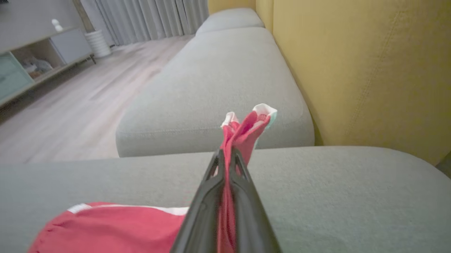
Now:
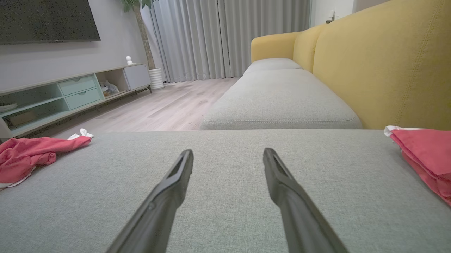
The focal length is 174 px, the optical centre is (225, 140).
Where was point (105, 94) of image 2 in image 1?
[35, 74]
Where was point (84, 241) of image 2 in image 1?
out of view
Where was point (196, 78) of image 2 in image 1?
[149, 37]
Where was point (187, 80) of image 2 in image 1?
[139, 41]
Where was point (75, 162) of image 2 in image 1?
out of view
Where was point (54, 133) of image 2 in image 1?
out of view
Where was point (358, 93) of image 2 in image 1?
[312, 75]
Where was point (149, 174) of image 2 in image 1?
out of view
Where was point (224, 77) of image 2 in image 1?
[182, 34]
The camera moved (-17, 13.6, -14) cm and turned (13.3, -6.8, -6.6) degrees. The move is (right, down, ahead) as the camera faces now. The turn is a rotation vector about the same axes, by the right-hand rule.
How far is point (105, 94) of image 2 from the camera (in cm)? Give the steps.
Same point in image 1: (35, 74)
Lens distortion: too large to triangulate
Depth by eye ~ 228.9 cm
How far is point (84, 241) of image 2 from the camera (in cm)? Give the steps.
Same point in image 1: out of view, so can't triangulate
Depth by eye ~ 20.0 cm
